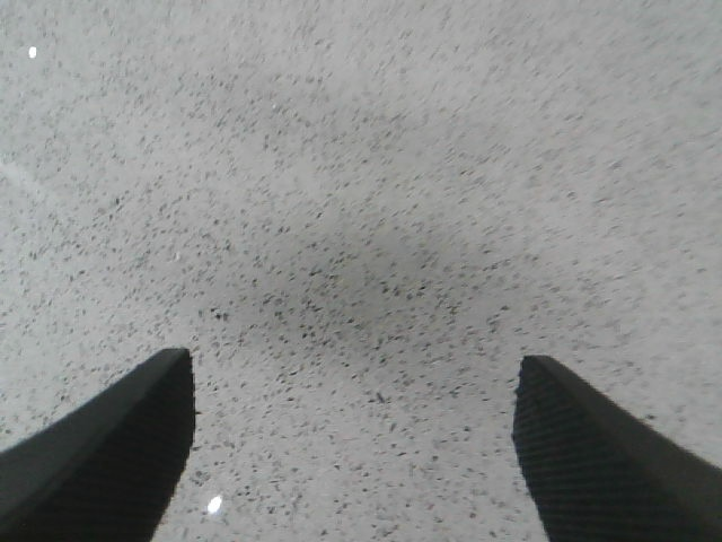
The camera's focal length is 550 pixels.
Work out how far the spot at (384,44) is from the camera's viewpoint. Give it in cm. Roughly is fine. About 31 cm
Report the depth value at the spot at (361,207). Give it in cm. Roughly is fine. About 28 cm
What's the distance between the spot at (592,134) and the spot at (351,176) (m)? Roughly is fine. About 0.13 m
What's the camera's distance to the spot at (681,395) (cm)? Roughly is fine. About 25 cm
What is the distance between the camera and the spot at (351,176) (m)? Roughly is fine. About 0.29 m
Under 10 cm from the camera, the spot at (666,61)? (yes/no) No
